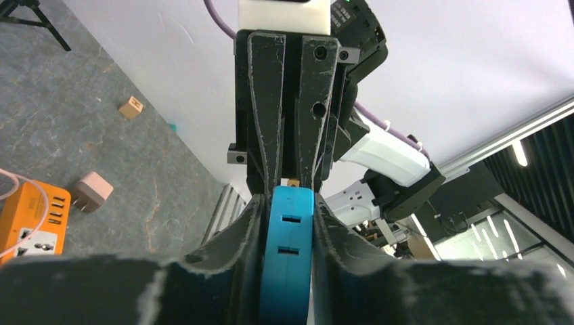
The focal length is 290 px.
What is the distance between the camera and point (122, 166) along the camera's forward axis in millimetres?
509

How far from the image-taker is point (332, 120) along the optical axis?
0.203m

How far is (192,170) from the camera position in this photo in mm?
706

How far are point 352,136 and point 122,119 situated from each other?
47.7cm

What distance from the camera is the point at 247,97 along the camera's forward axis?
18.9 centimetres

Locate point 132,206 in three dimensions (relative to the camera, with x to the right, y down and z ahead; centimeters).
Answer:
(-26.2, 7.1, 47.9)

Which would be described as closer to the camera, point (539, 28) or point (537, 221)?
point (539, 28)

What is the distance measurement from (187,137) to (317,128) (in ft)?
2.216

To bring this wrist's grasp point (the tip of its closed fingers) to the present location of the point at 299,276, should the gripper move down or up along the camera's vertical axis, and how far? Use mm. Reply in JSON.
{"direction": "down", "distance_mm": 19}

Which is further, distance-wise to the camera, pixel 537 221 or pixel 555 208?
pixel 537 221

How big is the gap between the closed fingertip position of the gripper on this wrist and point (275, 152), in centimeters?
3.0

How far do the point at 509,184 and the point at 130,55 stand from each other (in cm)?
424.4

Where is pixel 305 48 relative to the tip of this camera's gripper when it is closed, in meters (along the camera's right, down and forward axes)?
(0.010, -0.085, 0.020)

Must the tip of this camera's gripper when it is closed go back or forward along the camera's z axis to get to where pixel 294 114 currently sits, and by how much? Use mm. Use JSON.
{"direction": "forward", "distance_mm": 24}

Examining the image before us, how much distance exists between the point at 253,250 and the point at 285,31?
0.461 feet

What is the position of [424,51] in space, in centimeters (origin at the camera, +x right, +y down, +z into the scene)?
(31.5, -26.5, 69.0)

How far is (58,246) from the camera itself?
31.5 cm

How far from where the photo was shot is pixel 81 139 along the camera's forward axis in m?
0.458

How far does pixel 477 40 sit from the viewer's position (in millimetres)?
681

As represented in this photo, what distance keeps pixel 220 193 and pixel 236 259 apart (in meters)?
0.739

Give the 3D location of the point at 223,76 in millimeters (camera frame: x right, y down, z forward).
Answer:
(-169, -213, 718)

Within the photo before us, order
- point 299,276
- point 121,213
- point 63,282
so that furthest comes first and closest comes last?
point 121,213, point 299,276, point 63,282

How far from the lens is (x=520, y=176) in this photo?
134.43 inches

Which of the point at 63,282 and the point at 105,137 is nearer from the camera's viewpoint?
the point at 63,282

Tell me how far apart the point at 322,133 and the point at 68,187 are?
391 mm

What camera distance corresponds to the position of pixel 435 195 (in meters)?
0.949

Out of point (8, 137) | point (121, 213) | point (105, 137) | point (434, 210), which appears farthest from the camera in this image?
point (434, 210)
